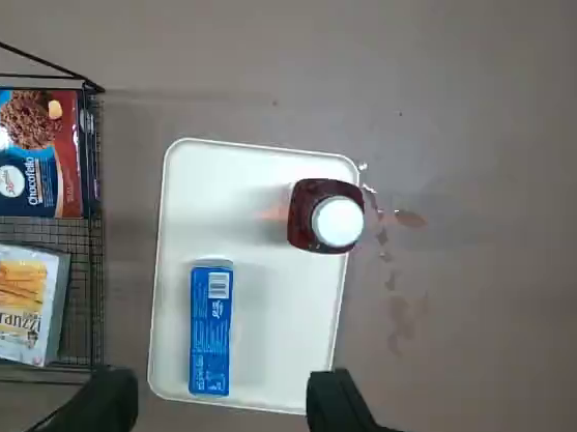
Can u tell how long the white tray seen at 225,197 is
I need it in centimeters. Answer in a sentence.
The overall length of the white tray seen at 225,197 works out to 38.5cm.

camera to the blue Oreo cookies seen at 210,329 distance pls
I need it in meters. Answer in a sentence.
In this image, the depth of the blue Oreo cookies seen at 210,329 is roughly 0.522m.

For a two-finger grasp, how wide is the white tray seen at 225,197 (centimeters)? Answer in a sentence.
The real width of the white tray seen at 225,197 is roughly 26.9cm.

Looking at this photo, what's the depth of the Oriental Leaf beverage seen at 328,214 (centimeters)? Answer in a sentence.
The estimated depth of the Oriental Leaf beverage seen at 328,214 from the camera is 31.5cm.

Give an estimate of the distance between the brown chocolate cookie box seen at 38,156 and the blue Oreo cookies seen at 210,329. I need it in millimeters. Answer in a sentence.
distance from the brown chocolate cookie box seen at 38,156 to the blue Oreo cookies seen at 210,329 is roughly 306mm

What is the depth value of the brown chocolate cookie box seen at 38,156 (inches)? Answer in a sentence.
The distance between the lens and the brown chocolate cookie box seen at 38,156 is 19.4in.

